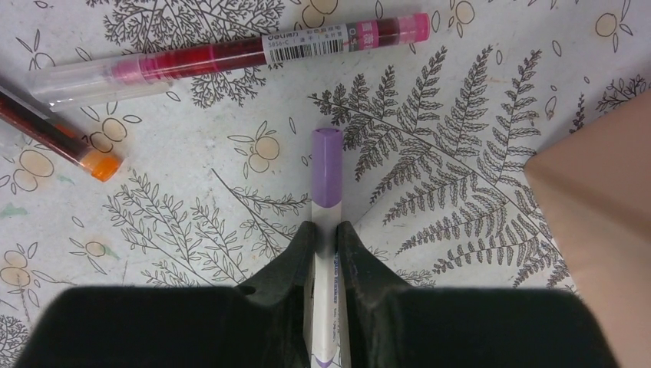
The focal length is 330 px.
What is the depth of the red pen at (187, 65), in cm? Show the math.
Physical size ≈ 14.5 cm
Endpoints: (30, 93), (427, 24)
Apparent size = √((427 - 30)² + (93 - 24)²) = 403 px
Depth = focal length · physical size / apparent size = 330 · 14.5 / 403 = 11.9 cm
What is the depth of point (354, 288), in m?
0.075
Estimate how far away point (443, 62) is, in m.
0.128
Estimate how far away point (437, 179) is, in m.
0.146
